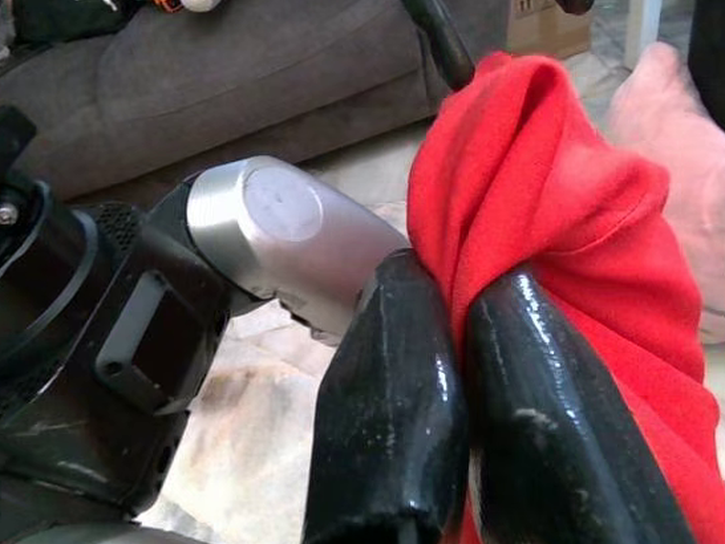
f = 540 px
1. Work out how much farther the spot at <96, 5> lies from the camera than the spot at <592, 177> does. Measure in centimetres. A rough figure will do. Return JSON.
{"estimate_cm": 116}
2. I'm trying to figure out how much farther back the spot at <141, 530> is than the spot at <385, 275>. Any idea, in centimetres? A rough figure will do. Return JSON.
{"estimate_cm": 11}
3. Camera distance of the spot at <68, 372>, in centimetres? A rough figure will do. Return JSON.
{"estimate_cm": 17}
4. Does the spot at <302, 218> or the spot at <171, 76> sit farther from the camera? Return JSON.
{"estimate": "spot at <171, 76>"}
